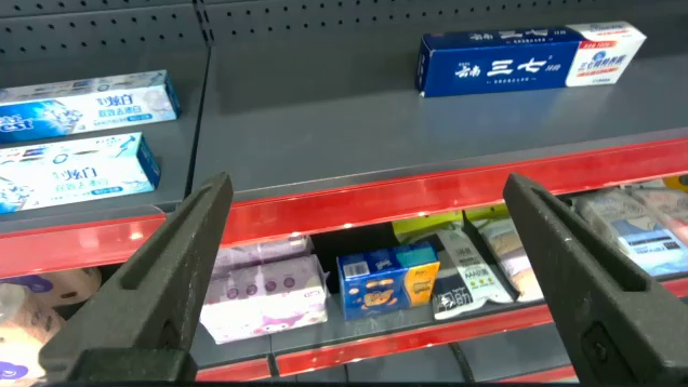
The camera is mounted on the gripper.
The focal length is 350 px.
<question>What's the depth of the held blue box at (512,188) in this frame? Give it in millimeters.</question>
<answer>Not found.</answer>
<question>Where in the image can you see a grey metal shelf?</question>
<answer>(322,129)</answer>
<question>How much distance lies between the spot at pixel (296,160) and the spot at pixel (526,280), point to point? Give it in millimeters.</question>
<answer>566 mm.</answer>
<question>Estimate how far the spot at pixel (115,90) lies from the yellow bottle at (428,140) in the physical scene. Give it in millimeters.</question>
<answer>Not found.</answer>
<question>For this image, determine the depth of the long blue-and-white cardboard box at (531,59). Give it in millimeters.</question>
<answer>380 mm.</answer>
